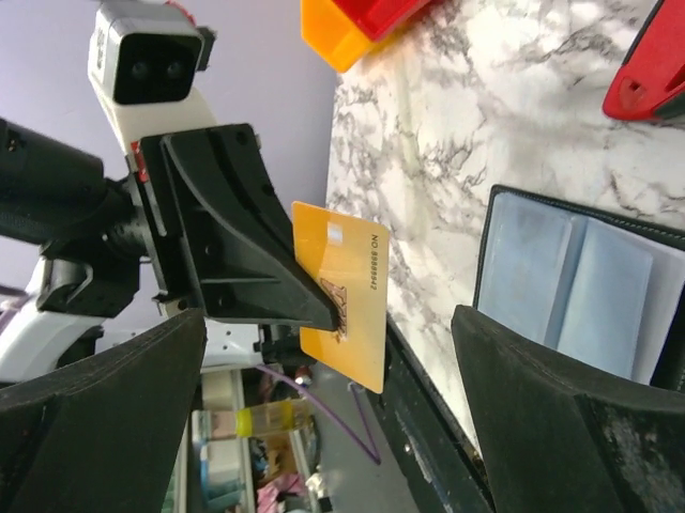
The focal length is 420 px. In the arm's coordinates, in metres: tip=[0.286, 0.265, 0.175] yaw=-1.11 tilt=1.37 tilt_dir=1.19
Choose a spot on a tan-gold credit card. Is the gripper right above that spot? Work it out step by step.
Tan-gold credit card: at (340, 250)
Where the gripper would land: (631, 293)
Gap right in the image ≈ -0.030 m
Gap up in the image ≈ 0.022 m
Image right, in the arm's axes = (cos(yaw), sin(yaw)) = (cos(-1.11), sin(-1.11)) = (0.445, -0.896)
Image up, in the arm's axes = (-sin(yaw), cos(yaw)) = (0.896, 0.445)
Move = gap right × image right + gap up × image up = -0.030 × (0.445, -0.896) + 0.022 × (0.896, 0.445) = (0.006, 0.037) m
New position = tip + move = (0.286, 0.265) + (0.006, 0.037) = (0.292, 0.302) m
Length of the move = √(0.006² + 0.037²) = 0.037 m
Lined up (within 0.02 m)? 0.037 ≥ 0.02, so no
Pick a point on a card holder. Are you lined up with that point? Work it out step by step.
Card holder: at (564, 230)
Where the gripper would land: (631, 293)
Gap right in the image ≈ -0.045 m
Gap up in the image ≈ 0.030 m
Image right, in the arm's axes = (cos(yaw), sin(yaw)) = (cos(-1.11), sin(-1.11)) = (0.445, -0.896)
Image up, in the arm's axes = (-sin(yaw), cos(yaw)) = (0.896, 0.445)
Move = gap right × image right + gap up × image up = -0.045 × (0.445, -0.896) + 0.030 × (0.896, 0.445) = (0.007, 0.054) m
New position = tip + move = (0.286, 0.265) + (0.007, 0.054) = (0.293, 0.319) m
Length of the move = √(0.007² + 0.054²) = 0.054 m
Lined up (within 0.02 m)? 0.054 ≥ 0.02, so no
